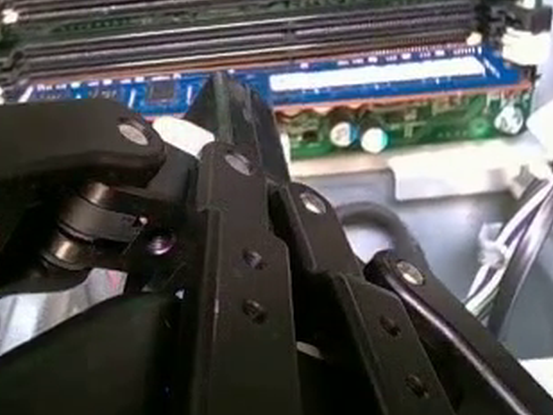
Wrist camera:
Checking: how far is pixel (29, 140) from pixel (283, 81)? Measure in centimetres. Round it.
=> 10
Checking: how far is pixel (36, 77) from pixel (129, 9)? Measure in centimetres. Round it.
=> 3
Checking: how far is pixel (276, 192) from pixel (113, 203)? Measure in centimetres. Round it.
=> 3
